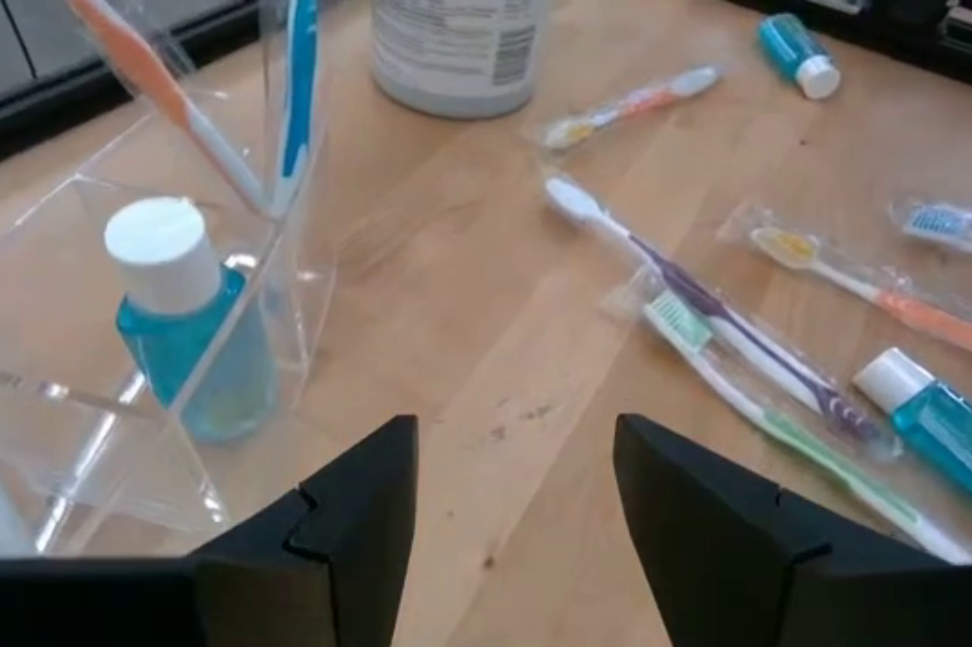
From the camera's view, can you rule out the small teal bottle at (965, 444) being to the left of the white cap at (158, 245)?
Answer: yes
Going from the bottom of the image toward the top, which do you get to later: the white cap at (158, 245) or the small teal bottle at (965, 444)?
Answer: the white cap
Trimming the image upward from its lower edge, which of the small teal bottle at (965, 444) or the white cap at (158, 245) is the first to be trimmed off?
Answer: the small teal bottle
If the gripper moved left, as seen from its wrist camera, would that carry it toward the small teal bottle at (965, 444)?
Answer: no
